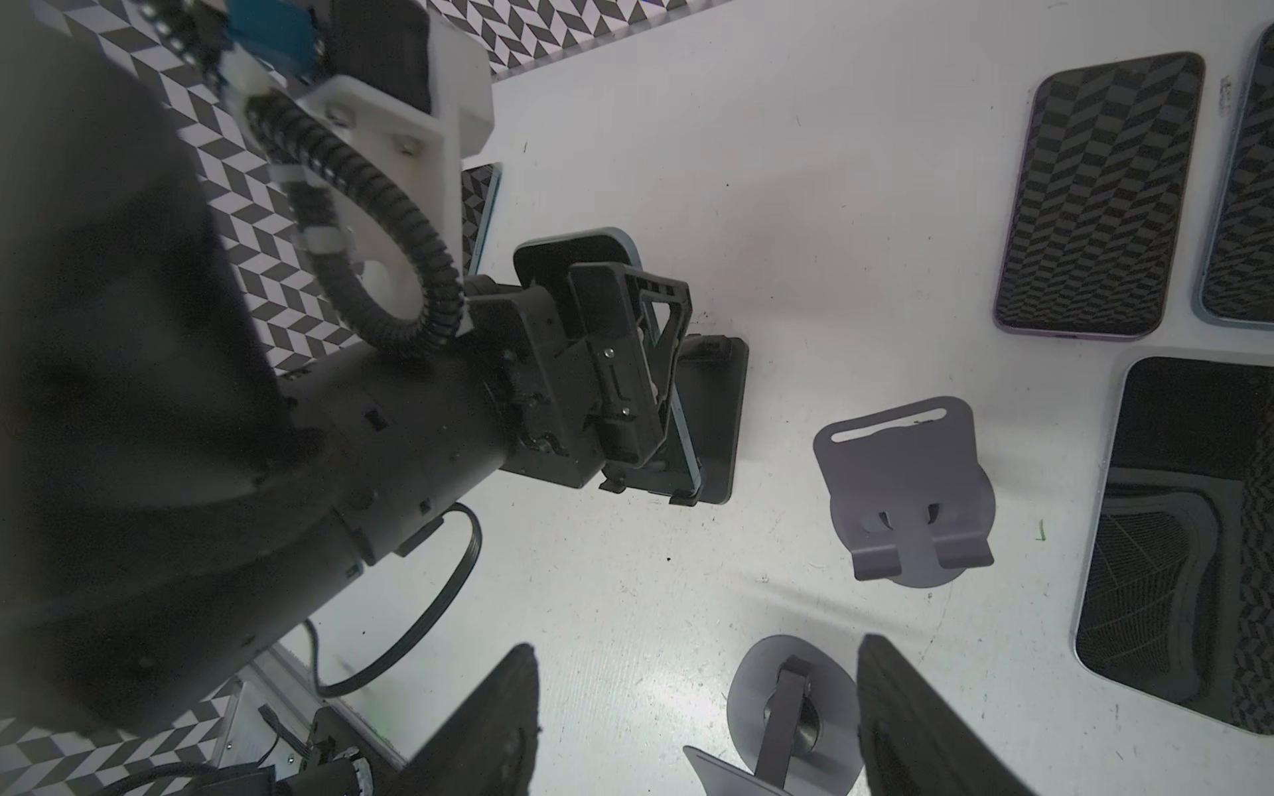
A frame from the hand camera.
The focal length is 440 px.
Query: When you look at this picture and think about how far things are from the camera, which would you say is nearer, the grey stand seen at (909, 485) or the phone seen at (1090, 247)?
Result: The grey stand is nearer the lens.
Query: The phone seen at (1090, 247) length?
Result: My estimate is 0.151 m.
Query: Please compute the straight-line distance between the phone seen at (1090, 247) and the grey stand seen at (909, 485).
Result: My estimate is 0.178 m.
